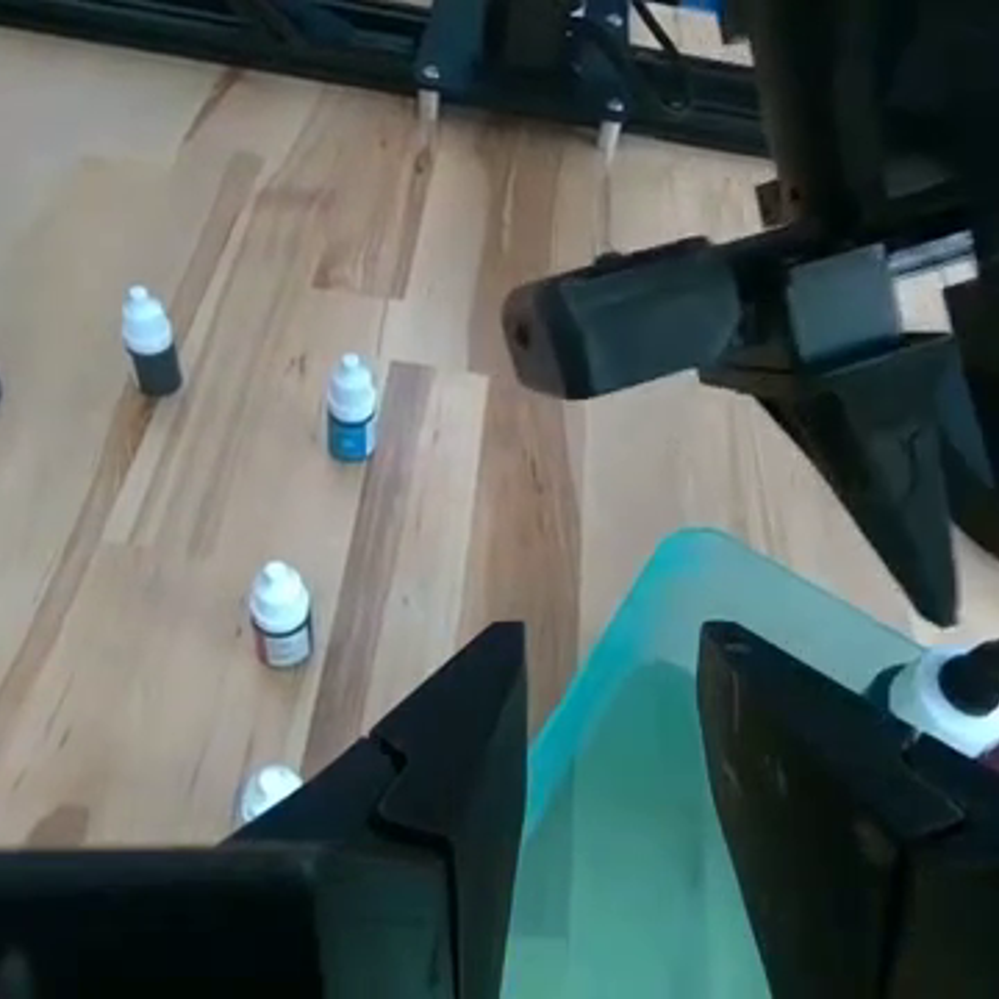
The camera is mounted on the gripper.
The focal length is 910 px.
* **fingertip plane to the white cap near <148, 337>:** 25.1cm.
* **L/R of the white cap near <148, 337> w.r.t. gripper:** Left.
